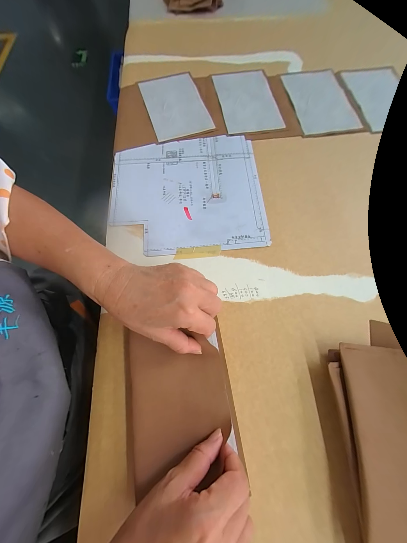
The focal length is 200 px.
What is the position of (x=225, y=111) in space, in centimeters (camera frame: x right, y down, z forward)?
(4.3, -30.8, 38.9)

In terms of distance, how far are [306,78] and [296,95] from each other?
0.072 m

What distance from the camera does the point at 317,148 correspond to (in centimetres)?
36.8

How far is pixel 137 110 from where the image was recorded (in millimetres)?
408

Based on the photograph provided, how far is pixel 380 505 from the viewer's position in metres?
0.190

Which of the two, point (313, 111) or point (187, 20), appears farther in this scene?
point (187, 20)

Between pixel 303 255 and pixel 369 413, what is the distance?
0.640 feet

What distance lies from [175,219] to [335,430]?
334 mm

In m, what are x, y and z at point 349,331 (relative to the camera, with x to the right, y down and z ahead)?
(0.188, 0.077, 0.259)

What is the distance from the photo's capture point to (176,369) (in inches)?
9.42

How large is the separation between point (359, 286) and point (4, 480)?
16.14 inches

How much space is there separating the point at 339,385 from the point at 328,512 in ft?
0.392

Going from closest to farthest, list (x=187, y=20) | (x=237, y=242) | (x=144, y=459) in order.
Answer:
1. (x=144, y=459)
2. (x=237, y=242)
3. (x=187, y=20)

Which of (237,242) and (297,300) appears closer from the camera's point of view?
(297,300)

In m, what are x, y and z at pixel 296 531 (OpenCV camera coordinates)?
(0.092, 0.257, 0.199)

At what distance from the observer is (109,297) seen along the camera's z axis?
19.5 centimetres

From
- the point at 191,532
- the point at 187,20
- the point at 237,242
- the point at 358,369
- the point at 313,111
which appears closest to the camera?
the point at 191,532

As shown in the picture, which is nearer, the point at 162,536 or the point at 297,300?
the point at 162,536

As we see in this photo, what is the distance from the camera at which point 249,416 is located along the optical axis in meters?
0.230

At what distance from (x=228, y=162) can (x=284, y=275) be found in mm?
222

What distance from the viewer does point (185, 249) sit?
0.301m

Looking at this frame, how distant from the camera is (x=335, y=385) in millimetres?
227

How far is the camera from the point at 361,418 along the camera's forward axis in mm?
214
